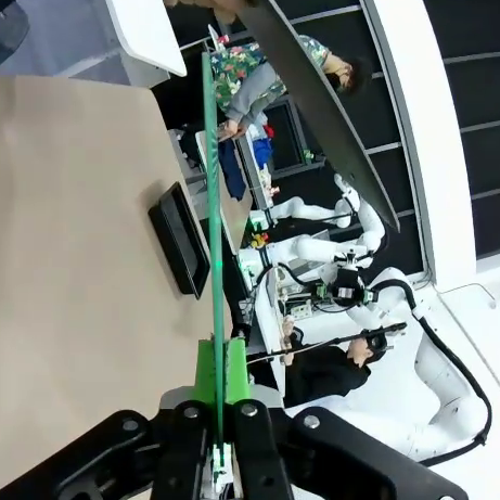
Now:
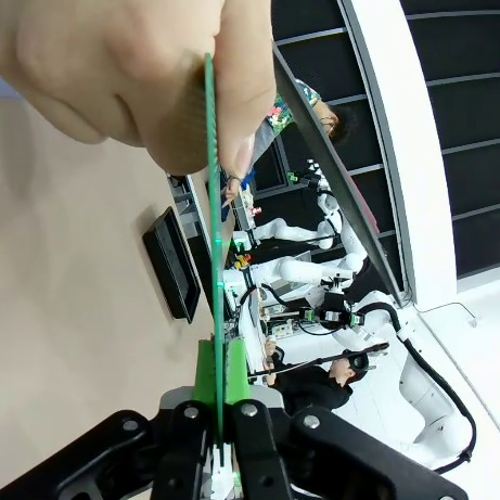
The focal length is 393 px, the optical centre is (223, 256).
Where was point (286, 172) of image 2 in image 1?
[303, 150]
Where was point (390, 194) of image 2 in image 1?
[409, 173]
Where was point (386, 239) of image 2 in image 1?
[405, 218]
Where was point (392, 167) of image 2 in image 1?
[410, 146]
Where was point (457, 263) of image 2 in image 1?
[476, 243]
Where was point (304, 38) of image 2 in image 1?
[318, 16]
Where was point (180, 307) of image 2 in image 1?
[188, 283]
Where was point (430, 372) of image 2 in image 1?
[445, 352]
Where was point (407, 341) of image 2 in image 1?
[422, 319]
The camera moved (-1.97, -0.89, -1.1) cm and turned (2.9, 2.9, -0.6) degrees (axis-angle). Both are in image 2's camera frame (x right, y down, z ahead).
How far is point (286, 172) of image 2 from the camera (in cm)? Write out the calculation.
Same point in image 1: (303, 150)
Lens distortion: small
With the camera's turn undone = (303, 150) rotated by (-2.9, -2.9, 0.6) degrees = (283, 173)
Shift in x = 283 − 286 = -3 px, too small to triangulate
Estimated depth ≈ 457.3 cm
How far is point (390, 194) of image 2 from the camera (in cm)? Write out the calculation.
Same point in image 1: (409, 173)
Lens distortion: too large to triangulate
Estimated depth ≈ 454.6 cm
